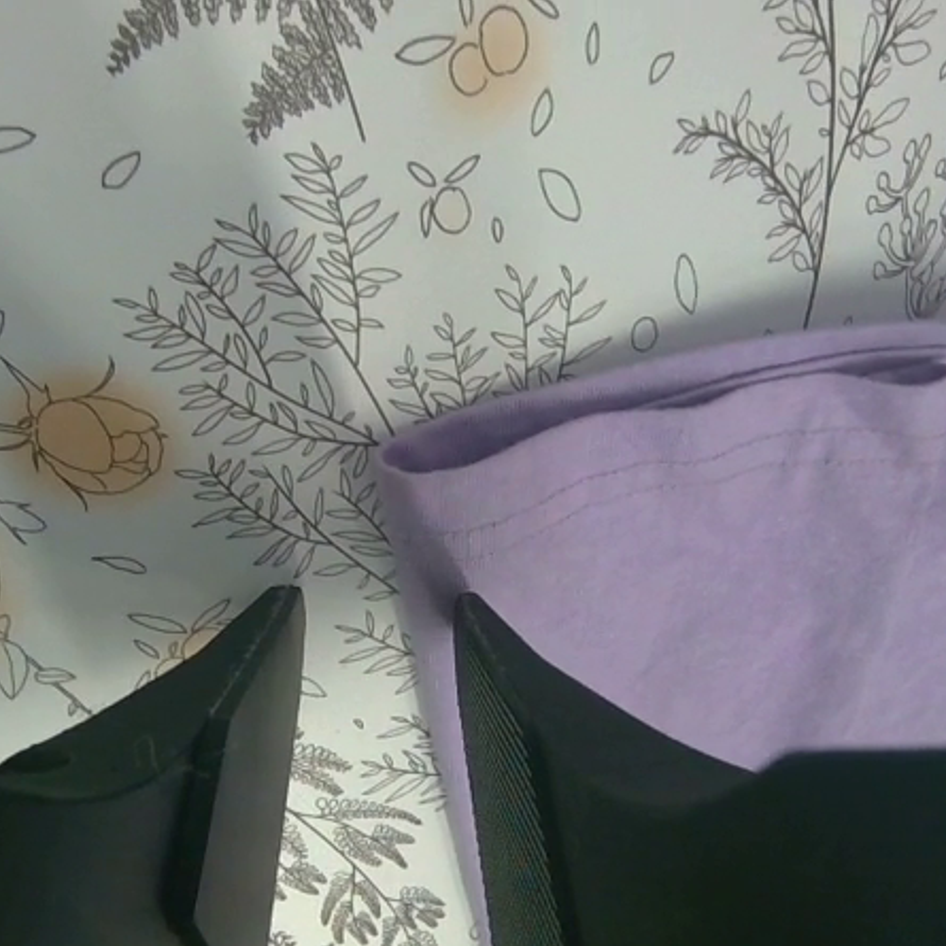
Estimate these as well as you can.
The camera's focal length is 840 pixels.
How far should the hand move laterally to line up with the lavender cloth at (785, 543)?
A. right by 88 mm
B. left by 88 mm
A
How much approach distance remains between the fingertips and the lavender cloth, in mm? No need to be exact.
26 mm
